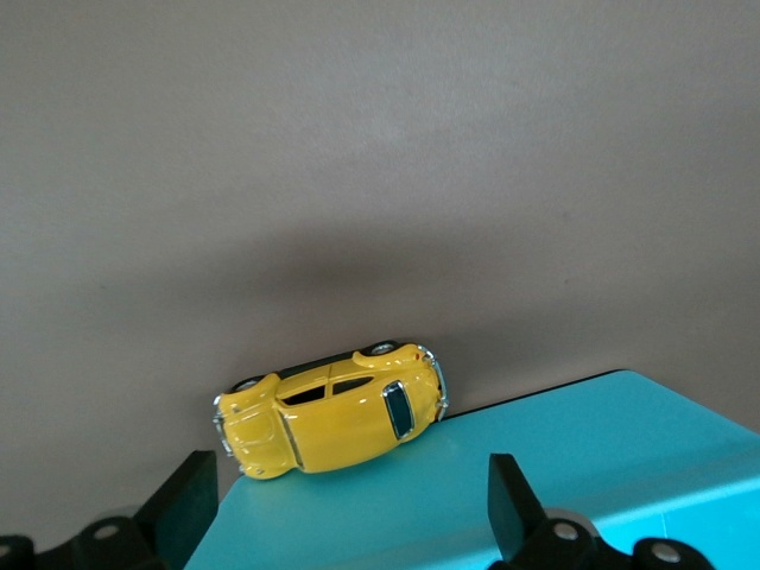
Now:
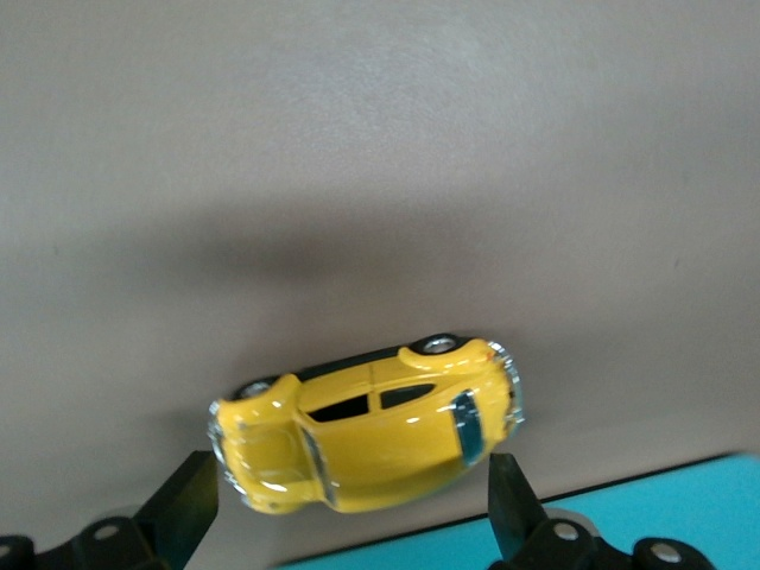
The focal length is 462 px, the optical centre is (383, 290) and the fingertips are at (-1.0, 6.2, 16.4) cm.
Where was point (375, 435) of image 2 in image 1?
[328, 415]
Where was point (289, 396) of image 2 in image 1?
[270, 388]
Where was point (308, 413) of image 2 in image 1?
[282, 400]
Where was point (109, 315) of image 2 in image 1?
[141, 332]
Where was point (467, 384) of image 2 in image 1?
[398, 376]
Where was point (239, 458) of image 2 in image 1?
[234, 435]
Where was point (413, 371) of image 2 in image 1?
[360, 368]
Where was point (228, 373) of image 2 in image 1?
[231, 370]
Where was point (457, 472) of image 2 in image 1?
[393, 442]
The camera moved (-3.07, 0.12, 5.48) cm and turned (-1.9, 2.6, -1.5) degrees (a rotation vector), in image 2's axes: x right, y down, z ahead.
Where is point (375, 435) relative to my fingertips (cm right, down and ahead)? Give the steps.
Match in image 1: (328, 415)
Lens distortion: small
With the camera's turn undone = (328, 415) rotated by (1.9, -2.6, 1.5) degrees = (304, 398)
Parallax in x = 304 - 375 = -71 px
Pixels from centre = 304 - 383 = -79 px
Depth = (focal length · move right - pixels from centre · move ahead) / parallax = (462 · (-3.07) - (-79) · 5.48) / (-71) = (-1418.34 - (-432.92)) / (-71) = -985.42 / (-71) = 13.9 cm
Right of the camera = (x - centre x) · depth / focal length = (375 - 383) · 13.9 / 462 = -0.2 cm
Down from the camera = (y - centre y) · depth / focal length = (435 - 290) · 13.9 / 462 = 4.4 cm
From the fingertips = (right, down, depth) - fingertips = (-0.2, 4.4, 13.9) - (-1.0, 6.2, 16.4) = (0.8, -1.8, -2.5) cm
Between the fingers? no
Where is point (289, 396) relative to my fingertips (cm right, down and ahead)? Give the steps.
Match in image 1: (270, 388)
Lens distortion: small
With the camera's turn undone = (270, 388) rotated by (1.9, -2.6, 1.5) degrees = (246, 370)
Parallax in x = 246 - 289 = -43 px
Pixels from centre = 246 - 383 = -137 px
Depth = (focal length · move right - pixels from centre · move ahead) / parallax = (462 · (-3.07) - (-137) · 5.48) / (-43) = (-1418.34 - (-750.76)) / (-43) = -667.58 / (-43) = 15.5 cm
Right of the camera = (x - centre x) · depth / focal length = (289 - 383) · 15.5 / 462 = -3.2 cm
Down from the camera = (y - centre y) · depth / focal length = (396 - 290) · 15.5 / 462 = 3.6 cm
From the fingertips = (right, down, depth) - fingertips = (-3.2, 3.6, 15.5) - (-1.0, 6.2, 16.4) = (-2.2, -2.6, -0.9) cm
Between the fingers? no
